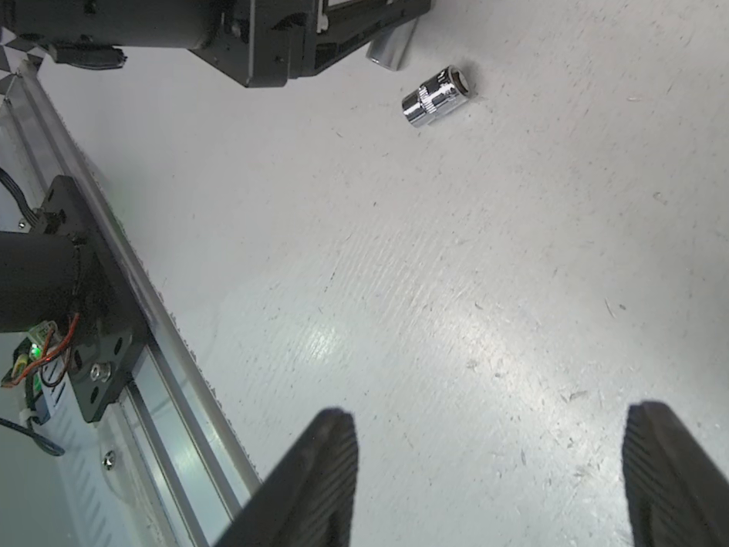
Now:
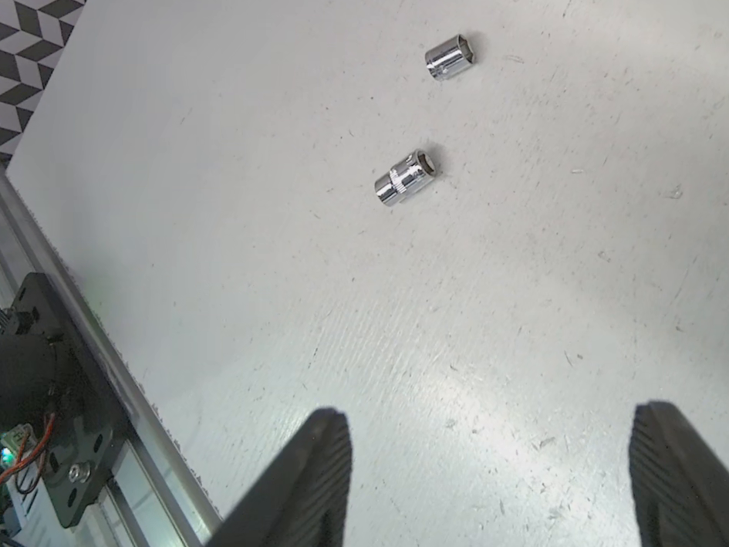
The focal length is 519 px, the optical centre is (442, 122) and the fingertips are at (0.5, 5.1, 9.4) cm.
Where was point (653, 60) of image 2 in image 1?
out of view
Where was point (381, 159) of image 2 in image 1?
[410, 76]
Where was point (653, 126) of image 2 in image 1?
out of view
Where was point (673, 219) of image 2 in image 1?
out of view
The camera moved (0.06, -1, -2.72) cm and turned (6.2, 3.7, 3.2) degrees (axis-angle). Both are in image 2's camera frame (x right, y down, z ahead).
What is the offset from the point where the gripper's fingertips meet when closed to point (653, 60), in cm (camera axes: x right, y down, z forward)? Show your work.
In image 1: out of view, so can't triangulate
Estimated depth ≈ 21.6 cm
Right of the camera ≈ 8.8 cm
Down from the camera ≈ -2.4 cm
Offset = (right, down, depth) - fingertips = (8.8, -2.4, 21.6) - (0.5, 5.1, 9.4) = (8.3, -7.5, 12.2) cm
Between the fingers? no
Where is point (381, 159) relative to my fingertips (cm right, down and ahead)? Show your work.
In image 1: (410, 76)
Lens distortion: small, but non-square pixels can throw off triangulation
Estimated depth ≈ 27.4 cm
Right of the camera ≈ -3.2 cm
Down from the camera ≈ 1.8 cm
Offset = (right, down, depth) - fingertips = (-3.2, 1.8, 27.4) - (0.5, 5.1, 9.4) = (-3.7, -3.3, 18.0) cm
Between the fingers? no
